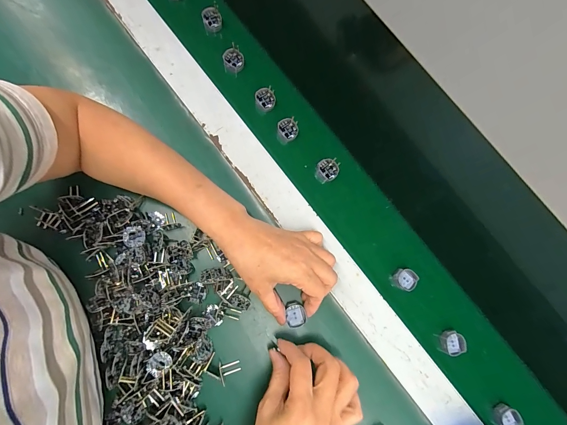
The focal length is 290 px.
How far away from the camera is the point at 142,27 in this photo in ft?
1.286

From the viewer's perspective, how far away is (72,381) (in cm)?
24.3

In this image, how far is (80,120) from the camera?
0.289m

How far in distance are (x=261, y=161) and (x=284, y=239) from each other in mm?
118

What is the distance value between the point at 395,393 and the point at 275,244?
0.238 meters

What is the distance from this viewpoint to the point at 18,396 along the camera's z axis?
204 millimetres

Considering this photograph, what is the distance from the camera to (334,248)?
36.5cm

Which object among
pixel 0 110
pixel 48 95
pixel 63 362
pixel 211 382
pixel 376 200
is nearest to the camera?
pixel 0 110

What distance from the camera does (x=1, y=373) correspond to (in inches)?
7.98

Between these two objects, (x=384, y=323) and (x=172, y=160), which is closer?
(x=172, y=160)

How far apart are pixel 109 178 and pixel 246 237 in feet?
0.576

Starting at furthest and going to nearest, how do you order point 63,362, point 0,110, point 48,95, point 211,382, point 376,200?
point 376,200 > point 211,382 > point 48,95 > point 63,362 > point 0,110

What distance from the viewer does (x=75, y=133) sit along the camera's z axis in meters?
0.289

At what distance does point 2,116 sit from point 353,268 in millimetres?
368

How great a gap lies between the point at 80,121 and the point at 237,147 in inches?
6.68

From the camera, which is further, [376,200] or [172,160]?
[376,200]

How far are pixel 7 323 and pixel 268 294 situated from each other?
21.6 centimetres

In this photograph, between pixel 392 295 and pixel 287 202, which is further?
pixel 392 295

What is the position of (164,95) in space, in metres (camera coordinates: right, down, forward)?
(-0.160, -0.156, 0.382)

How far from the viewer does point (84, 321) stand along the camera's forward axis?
0.276 m

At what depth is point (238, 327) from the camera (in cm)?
33.7

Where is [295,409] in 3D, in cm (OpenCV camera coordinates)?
(1.1, 17.9, 25.7)

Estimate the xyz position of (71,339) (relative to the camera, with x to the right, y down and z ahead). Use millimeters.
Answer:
(-193, 116, 255)
